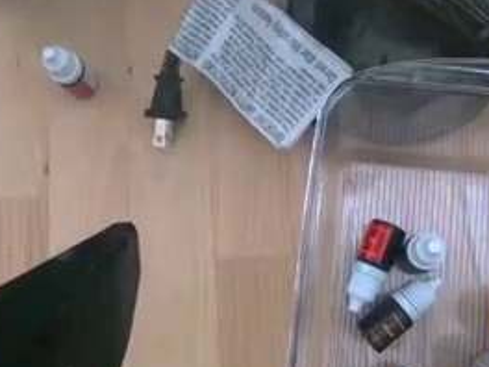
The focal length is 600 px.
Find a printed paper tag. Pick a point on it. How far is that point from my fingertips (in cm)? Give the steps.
Where the fingertips would meet: at (322, 265), depth ≈ 10.9 cm
Printed paper tag: at (262, 60), depth ≈ 31.3 cm
Forward = object depth - fingertip depth = 31.3 - 10.9 = 20.4 cm
Right of the fingertips ≈ -1.2 cm
Down from the fingertips ≈ -7.1 cm
Distance = √(forward² + right² + down²) = √(20.4² + (-1.2)² + (-7.1)²) = 21.6 cm
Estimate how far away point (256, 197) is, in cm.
33.9
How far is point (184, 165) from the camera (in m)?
0.35
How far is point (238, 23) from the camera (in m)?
0.32
